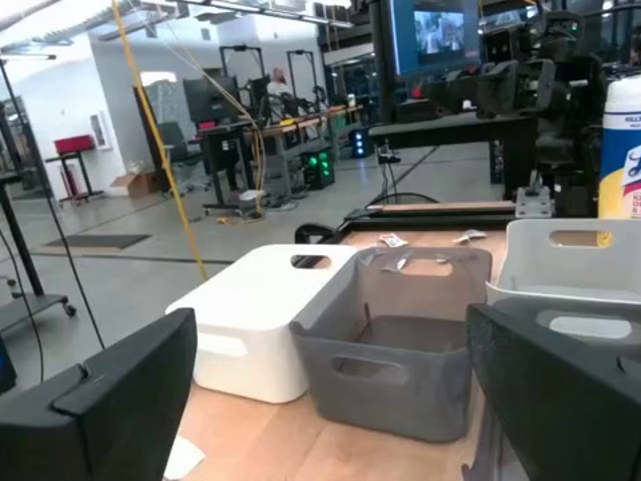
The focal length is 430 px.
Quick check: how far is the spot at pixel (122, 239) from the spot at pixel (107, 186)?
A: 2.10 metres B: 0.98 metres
A: 2.10 metres
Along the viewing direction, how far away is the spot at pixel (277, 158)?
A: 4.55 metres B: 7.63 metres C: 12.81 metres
A: 4.55 metres
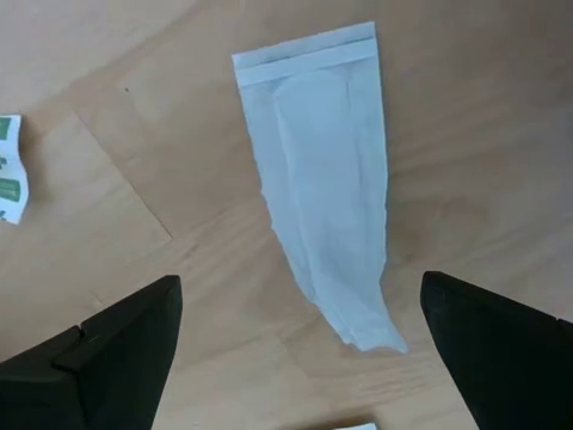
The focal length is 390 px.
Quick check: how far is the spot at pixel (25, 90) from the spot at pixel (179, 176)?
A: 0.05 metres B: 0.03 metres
A: 0.05 metres
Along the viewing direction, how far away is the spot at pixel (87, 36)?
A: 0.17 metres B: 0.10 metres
B: 0.10 metres
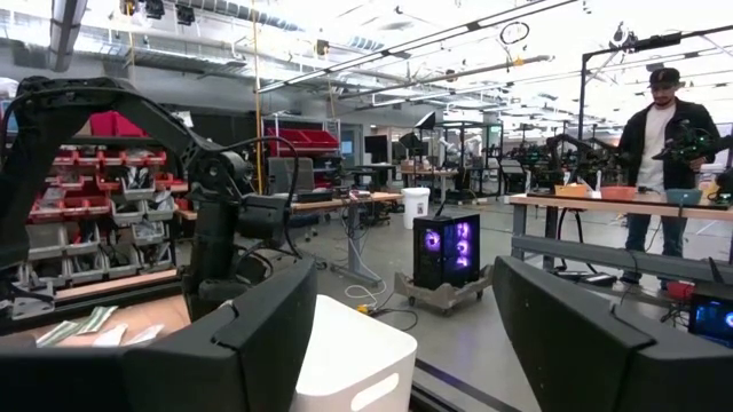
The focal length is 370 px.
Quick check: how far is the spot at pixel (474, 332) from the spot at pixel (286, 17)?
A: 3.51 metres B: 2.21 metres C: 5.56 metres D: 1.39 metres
A: 3.51 metres
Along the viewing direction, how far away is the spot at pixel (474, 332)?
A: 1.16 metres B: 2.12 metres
B: 2.12 metres
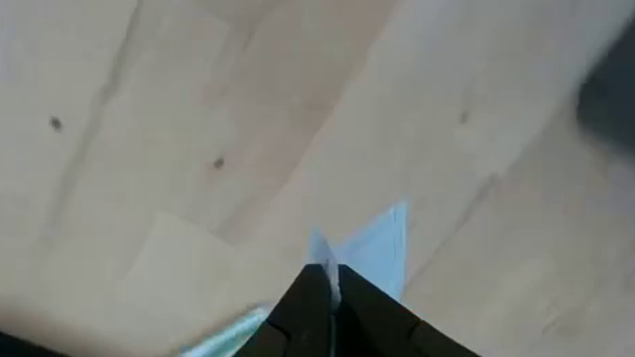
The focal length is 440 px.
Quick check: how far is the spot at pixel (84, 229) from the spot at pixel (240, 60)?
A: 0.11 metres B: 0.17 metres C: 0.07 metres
A: 0.11 metres
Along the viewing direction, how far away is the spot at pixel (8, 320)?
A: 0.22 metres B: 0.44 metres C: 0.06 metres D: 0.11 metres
A: 0.22 metres
